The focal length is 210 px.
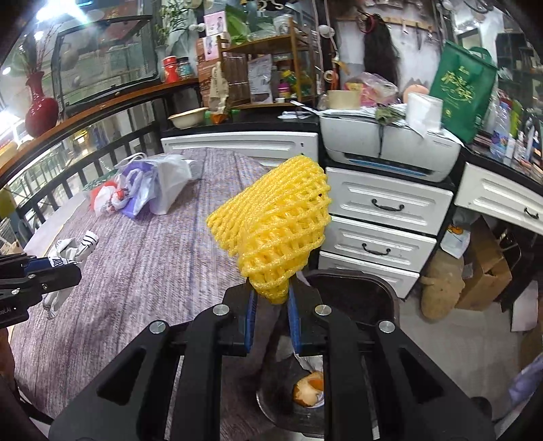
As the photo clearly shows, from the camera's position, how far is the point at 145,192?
0.284 meters

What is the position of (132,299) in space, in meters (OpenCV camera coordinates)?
(-0.153, 0.087, 0.179)

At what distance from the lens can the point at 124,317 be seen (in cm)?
15.9

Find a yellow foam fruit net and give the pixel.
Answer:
(274, 224)

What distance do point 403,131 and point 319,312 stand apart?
0.524 m

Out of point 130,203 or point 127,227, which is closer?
point 127,227

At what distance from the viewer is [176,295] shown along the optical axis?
184 mm

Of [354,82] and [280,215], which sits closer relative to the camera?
[280,215]

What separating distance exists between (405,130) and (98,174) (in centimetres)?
170.5

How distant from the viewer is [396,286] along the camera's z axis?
2.430 ft

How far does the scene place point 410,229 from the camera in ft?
1.967

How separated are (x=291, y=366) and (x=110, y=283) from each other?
0.502m

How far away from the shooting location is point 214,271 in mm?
207

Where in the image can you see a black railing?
(85, 163)

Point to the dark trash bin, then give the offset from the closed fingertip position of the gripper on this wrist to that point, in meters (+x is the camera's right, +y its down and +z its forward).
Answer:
(356, 288), offset (0.168, 0.104, 0.256)

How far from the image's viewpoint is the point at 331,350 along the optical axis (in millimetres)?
57

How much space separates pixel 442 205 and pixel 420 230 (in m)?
0.120

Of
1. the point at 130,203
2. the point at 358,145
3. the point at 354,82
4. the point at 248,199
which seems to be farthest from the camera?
the point at 354,82

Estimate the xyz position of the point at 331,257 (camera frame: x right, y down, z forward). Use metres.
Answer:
(0.237, 0.154, 0.816)

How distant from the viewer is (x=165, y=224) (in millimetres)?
285

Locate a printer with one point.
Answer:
(387, 145)
